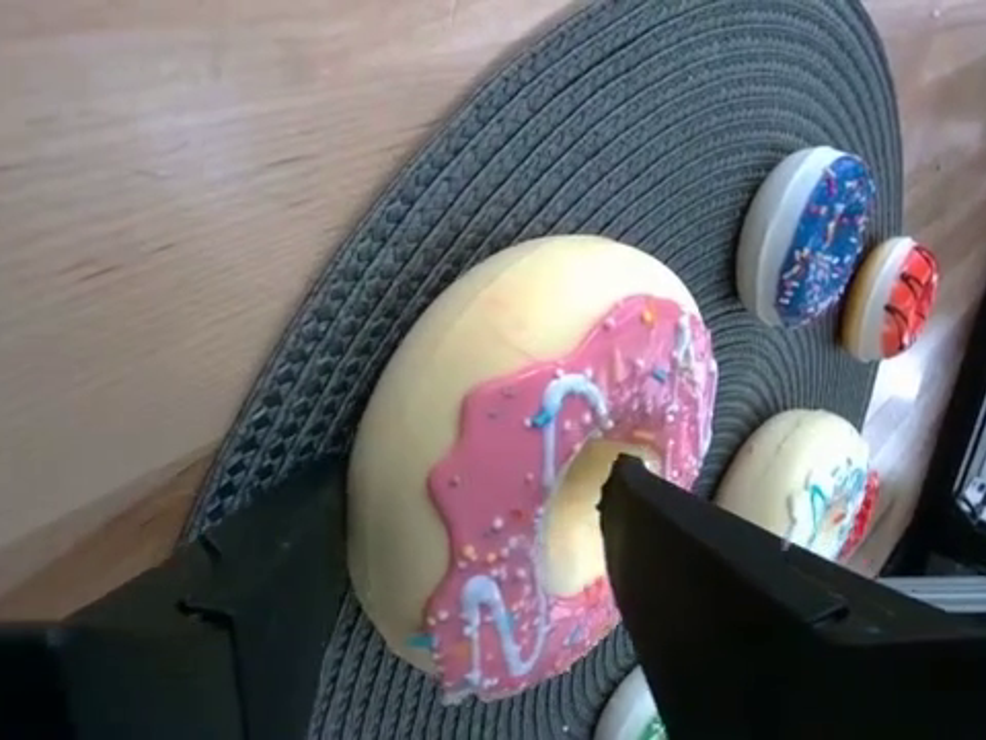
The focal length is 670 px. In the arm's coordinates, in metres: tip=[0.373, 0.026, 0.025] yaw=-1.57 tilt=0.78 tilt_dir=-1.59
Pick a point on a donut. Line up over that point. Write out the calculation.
Donut: at (549, 373)
Where the gripper would land: (485, 492)
Offset right in the picture ≈ 0.002 m
Offset up in the picture ≈ 0.023 m
Picture right, in the arm's axes = (cos(yaw), sin(yaw)) = (cos(-1.57), sin(-1.57)) = (0.001, -1.000)
Picture up, in the arm's axes = (-sin(yaw), cos(yaw)) = (1.000, 0.001)
Move = offset right × picture right + offset up × picture up = 0.002 × (0.001, -1.000) + 0.023 × (1.000, 0.001) = (0.023, -0.002) m
Target = tip + move = (0.373, 0.026) + (0.023, -0.002) = (0.396, 0.024) m
Distance to move = √(0.023² + (-0.002)²) = 0.023 m
Lined up already (within 0.02 m)? 0.023 ≥ 0.02, so no
